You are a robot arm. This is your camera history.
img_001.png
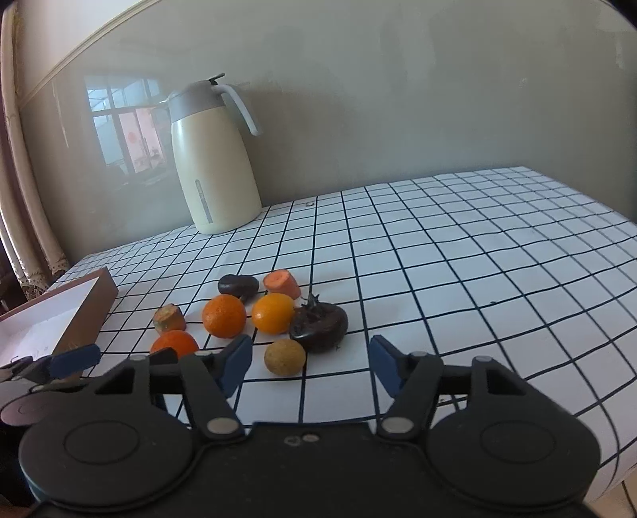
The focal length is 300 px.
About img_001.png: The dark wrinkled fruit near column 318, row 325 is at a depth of 207 mm.
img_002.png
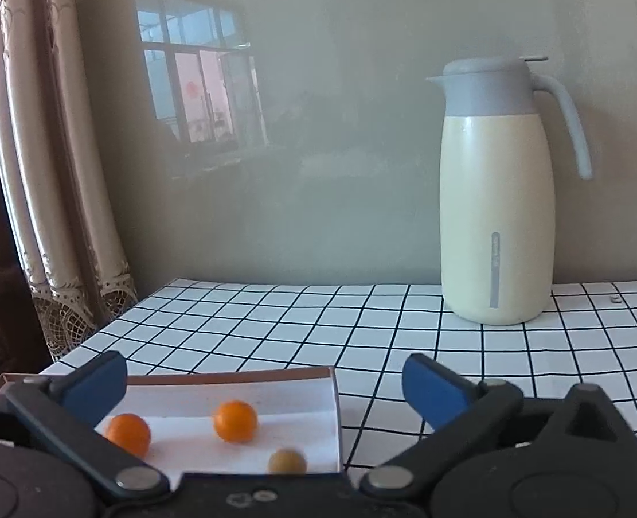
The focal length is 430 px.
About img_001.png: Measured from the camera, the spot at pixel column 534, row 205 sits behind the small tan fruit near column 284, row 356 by 148 mm.
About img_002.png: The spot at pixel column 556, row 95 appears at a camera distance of 353 mm.
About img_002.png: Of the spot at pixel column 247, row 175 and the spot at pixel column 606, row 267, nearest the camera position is the spot at pixel column 606, row 267.
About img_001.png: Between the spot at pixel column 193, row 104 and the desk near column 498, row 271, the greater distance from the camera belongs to the spot at pixel column 193, row 104.
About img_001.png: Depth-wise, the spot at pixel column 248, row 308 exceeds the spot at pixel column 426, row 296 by 45 mm.
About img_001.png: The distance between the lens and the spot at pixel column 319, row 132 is 519 mm.
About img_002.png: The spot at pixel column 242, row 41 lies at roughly 527 mm from the camera.
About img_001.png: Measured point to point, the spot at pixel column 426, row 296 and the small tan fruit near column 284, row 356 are 130 mm apart.
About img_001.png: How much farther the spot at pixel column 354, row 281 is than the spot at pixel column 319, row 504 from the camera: 249 mm.
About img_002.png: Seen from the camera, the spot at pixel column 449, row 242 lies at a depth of 434 mm.
